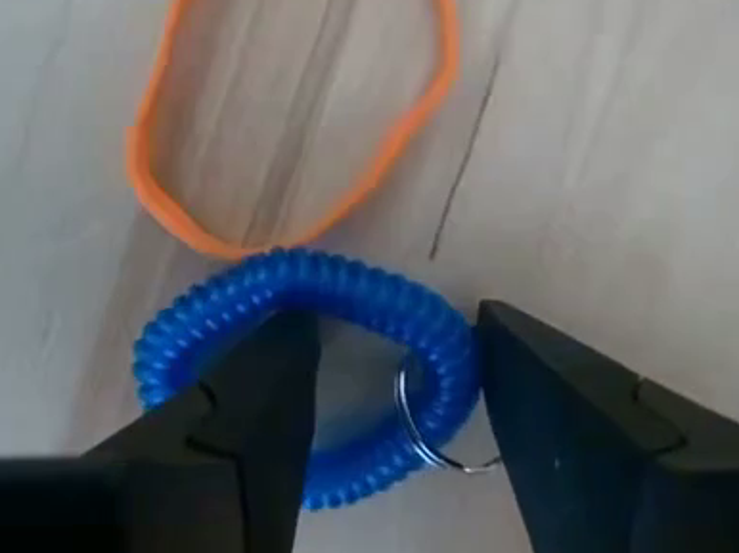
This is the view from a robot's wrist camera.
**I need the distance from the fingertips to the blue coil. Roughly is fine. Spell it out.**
Twenty-nine millimetres

